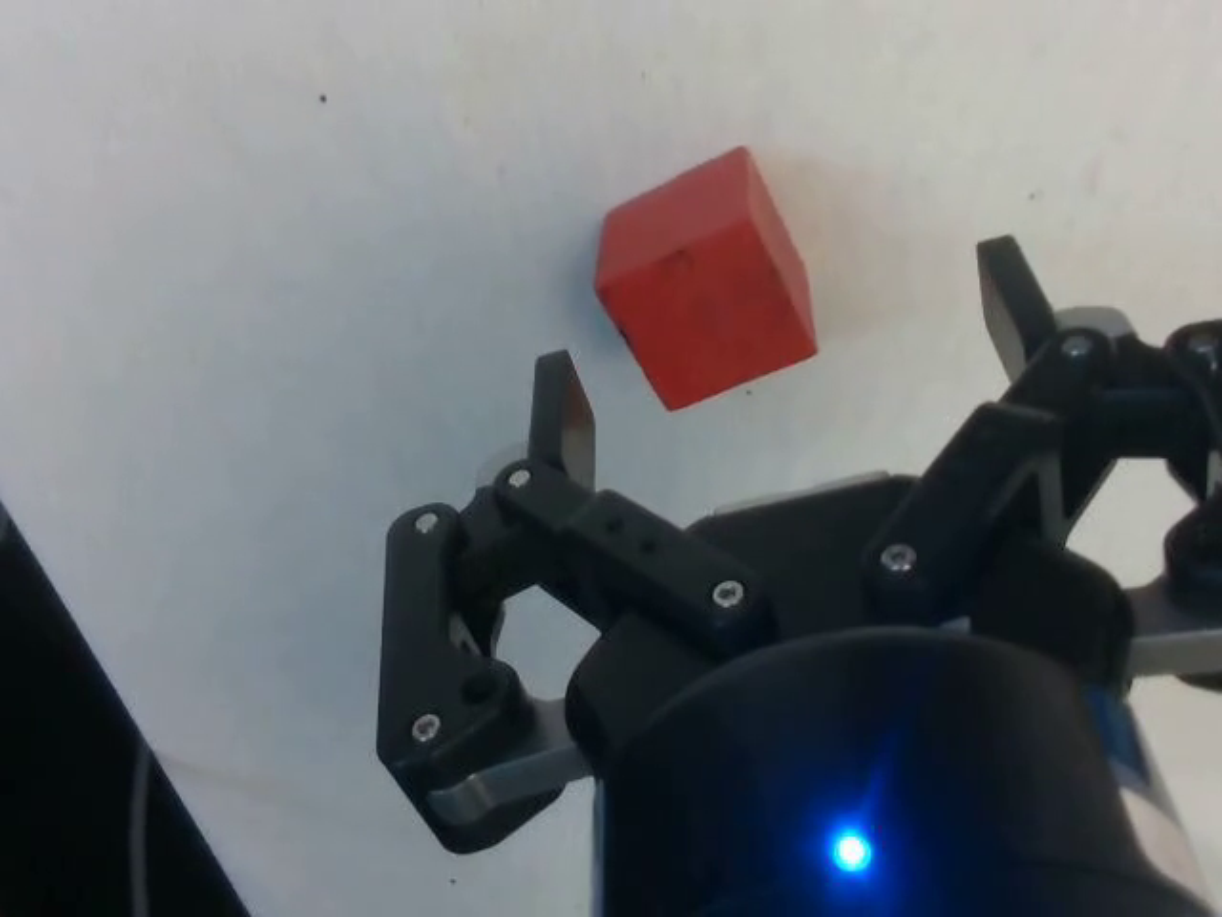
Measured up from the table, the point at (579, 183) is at 0.0 centimeters.
